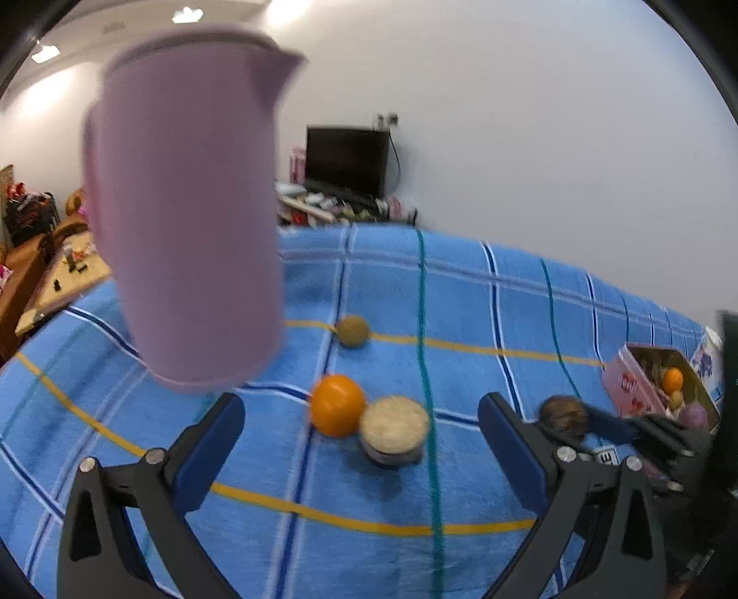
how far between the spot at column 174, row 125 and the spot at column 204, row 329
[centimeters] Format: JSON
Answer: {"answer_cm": 11.8}
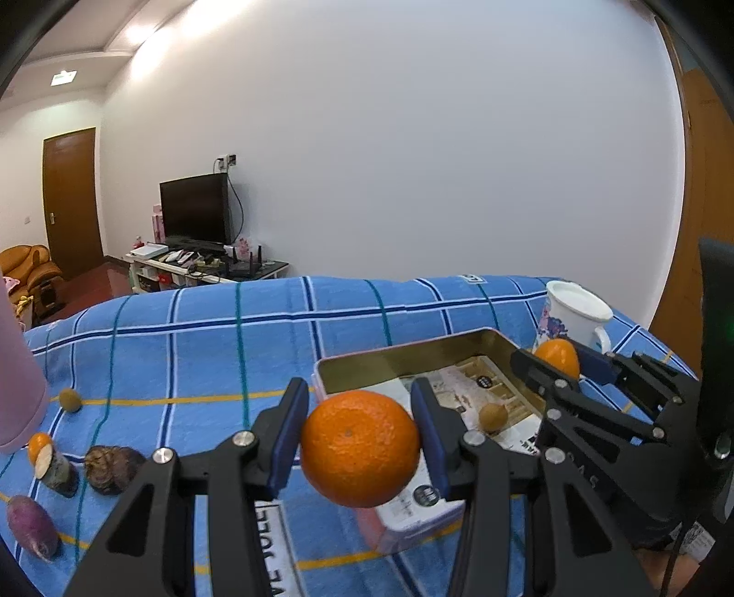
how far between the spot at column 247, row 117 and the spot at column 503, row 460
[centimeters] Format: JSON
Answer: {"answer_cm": 182.8}
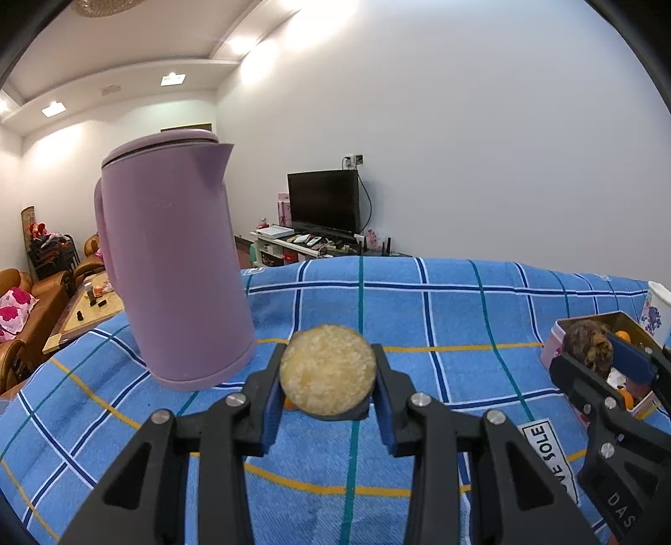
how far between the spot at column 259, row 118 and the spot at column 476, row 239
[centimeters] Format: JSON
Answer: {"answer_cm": 261.5}
